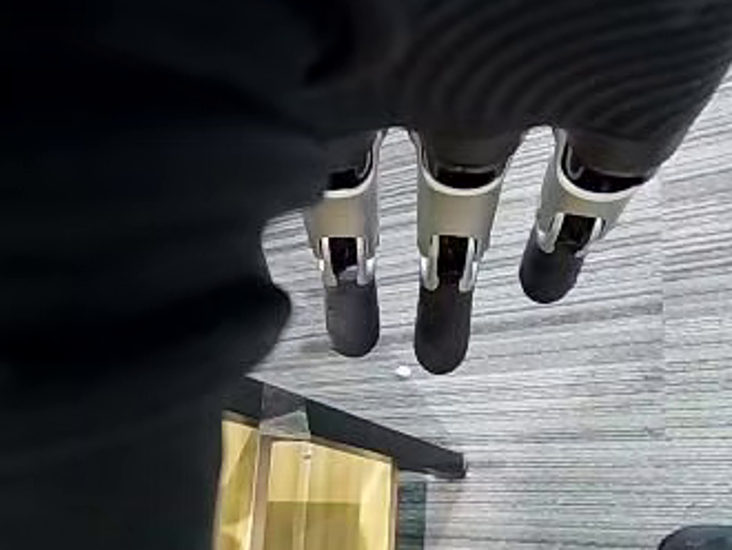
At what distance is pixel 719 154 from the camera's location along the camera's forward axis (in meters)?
0.588

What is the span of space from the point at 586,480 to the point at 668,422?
3.28 inches

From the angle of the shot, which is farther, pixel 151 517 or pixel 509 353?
pixel 509 353

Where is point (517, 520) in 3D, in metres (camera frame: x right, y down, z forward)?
(0.136, 0.219, 0.567)

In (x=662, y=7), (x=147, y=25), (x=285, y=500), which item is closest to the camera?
(x=147, y=25)

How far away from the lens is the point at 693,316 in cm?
55.1

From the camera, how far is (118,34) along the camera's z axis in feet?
0.130

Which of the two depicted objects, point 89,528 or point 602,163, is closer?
point 89,528

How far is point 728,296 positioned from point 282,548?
0.416 metres

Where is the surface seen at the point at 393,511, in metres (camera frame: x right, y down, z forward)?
(0.023, 0.201, 0.546)

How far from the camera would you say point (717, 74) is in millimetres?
84

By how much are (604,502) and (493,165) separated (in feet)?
1.623

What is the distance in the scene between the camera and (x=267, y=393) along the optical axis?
1.352 ft

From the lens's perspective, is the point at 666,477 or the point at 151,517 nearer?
the point at 151,517

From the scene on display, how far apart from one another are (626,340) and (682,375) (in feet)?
0.183

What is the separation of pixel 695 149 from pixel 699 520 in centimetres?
32.1

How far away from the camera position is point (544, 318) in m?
0.619

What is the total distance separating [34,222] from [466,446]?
0.608 metres

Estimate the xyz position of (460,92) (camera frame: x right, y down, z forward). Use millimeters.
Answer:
(9, -18, 69)

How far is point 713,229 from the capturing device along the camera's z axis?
0.567 metres

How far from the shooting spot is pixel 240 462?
40.3 cm

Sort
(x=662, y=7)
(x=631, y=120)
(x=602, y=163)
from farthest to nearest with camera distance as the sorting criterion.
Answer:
(x=602, y=163) > (x=631, y=120) > (x=662, y=7)

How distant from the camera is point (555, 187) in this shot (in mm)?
132
